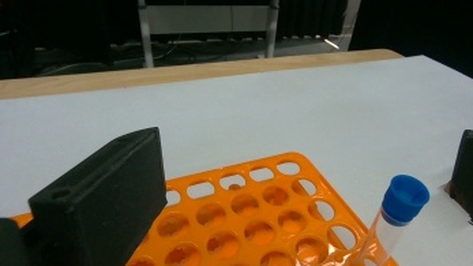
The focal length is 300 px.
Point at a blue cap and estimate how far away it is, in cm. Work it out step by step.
Position in the image: (406, 197)
Opposite edges: (394, 220), (415, 178)
Apparent span = √((415 - 394)² + (220 - 178)²) = 47 px
Real span ≈ 2.0 cm
Depth = focal length × real span / apparent span = 300 × 2.0 / 47 = 12.8 cm
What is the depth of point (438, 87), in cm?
51.8
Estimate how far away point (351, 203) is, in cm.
27.0
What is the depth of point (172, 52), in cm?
200.4
